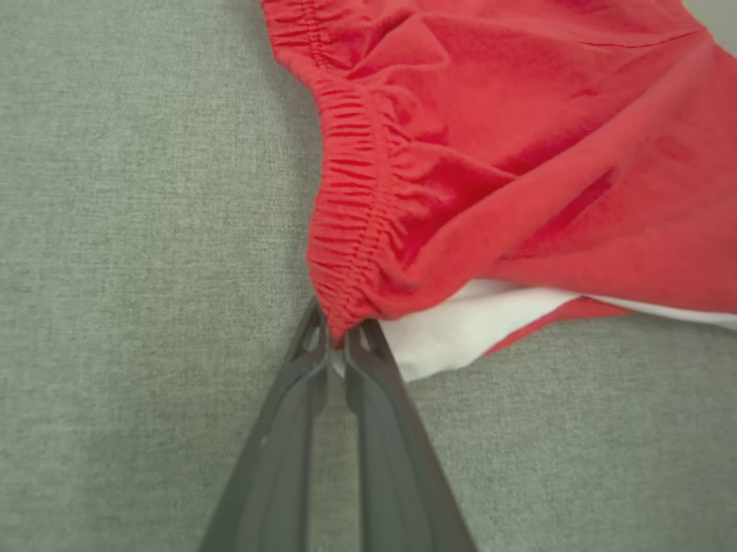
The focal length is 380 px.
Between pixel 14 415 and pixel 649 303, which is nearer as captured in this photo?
pixel 14 415

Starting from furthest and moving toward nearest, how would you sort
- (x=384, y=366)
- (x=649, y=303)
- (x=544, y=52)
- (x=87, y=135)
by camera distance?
(x=544, y=52) → (x=649, y=303) → (x=87, y=135) → (x=384, y=366)

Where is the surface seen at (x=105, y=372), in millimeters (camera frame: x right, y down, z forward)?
(-68, 25, 90)

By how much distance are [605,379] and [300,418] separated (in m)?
0.100

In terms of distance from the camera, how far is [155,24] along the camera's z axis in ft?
0.437

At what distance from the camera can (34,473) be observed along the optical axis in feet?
0.266

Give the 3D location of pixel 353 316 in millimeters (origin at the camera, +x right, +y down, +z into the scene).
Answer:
(-4, 10, 90)

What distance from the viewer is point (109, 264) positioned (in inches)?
3.82

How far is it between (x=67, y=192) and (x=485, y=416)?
5.40 inches

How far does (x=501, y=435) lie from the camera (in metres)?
0.106

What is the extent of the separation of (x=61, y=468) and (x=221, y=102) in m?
0.117

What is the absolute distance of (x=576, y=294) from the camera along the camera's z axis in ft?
0.409

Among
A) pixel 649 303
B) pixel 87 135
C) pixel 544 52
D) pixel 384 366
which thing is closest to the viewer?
pixel 384 366

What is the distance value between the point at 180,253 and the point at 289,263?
3.1 cm

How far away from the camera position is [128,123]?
0.113m

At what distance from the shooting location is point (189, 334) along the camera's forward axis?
97 millimetres

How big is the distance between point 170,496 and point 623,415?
129 millimetres

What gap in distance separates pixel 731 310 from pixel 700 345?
0.016m

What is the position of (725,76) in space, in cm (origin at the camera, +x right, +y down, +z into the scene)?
(17.7, -9.9, 18.8)

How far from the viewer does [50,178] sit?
0.101 metres

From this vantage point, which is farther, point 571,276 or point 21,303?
point 571,276

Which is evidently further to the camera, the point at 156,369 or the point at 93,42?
the point at 93,42

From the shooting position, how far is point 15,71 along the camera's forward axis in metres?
0.113
